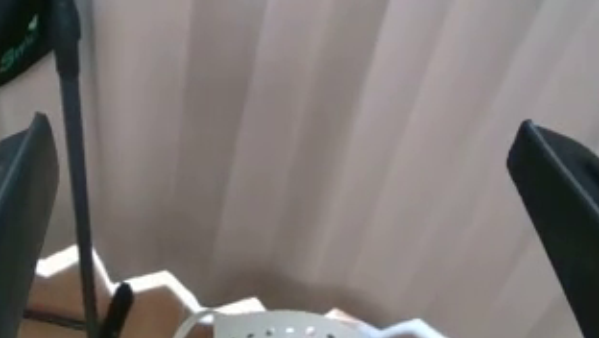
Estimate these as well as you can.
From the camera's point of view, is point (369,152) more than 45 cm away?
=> yes
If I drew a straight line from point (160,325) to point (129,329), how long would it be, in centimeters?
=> 6.7 cm
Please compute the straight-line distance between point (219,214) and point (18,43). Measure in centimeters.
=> 49.7 cm
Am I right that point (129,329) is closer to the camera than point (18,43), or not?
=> no
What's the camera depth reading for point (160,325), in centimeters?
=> 133.7 cm
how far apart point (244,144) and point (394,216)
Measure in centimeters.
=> 31.9 cm
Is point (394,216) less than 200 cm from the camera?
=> yes
